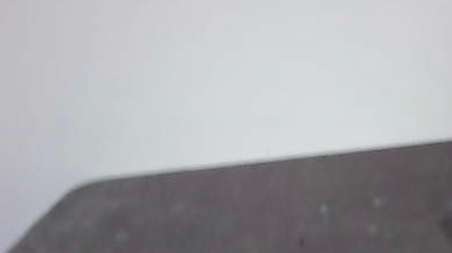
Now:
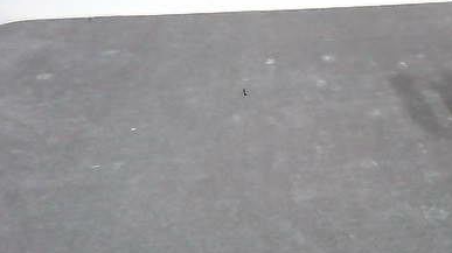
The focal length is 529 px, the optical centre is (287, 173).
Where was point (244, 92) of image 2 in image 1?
[301, 243]
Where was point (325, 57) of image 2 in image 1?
[375, 202]
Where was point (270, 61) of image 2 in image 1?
[324, 208]
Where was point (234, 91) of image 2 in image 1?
[291, 243]
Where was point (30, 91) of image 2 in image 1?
[110, 251]
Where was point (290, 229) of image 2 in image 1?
out of view
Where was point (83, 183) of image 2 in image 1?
out of view
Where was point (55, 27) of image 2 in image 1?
[130, 184]
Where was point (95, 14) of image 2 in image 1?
[165, 170]
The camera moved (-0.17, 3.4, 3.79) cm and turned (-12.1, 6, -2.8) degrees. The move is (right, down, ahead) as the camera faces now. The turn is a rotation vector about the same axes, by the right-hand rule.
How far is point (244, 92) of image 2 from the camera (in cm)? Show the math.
Match in image 1: (301, 243)
Lens distortion: small
Corrected for the turn = (301, 243) rotated by (12.1, -6, 2.8) degrees = (245, 130)
Disparity in y = 130 - 92 = 38 px
Pixels from centre = 130 - 173 = -43 px
Depth = (focal length · move down - pixels from centre · move ahead) / disparity = (529 · 3.4 - (-43) · 3.79) / 38 = (1798.6 - (-162.97)) / 38 = 1961.57 / 38 = 51.6 cm
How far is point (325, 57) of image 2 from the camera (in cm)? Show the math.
Match in image 1: (375, 202)
Lens distortion: small
Corrected for the turn = (375, 202) rotated by (12.1, -6, 2.8) degrees = (320, 93)
Disparity in y = 93 - 57 = 36 px
Pixels from centre = 93 - 173 = -80 px
Depth = (focal length · move down - pixels from centre · move ahead) / disparity = (529 · 3.4 - (-80) · 3.79) / 36 = (1798.6 - (-303.2)) / 36 = 2101.8 / 36 = 58.4 cm
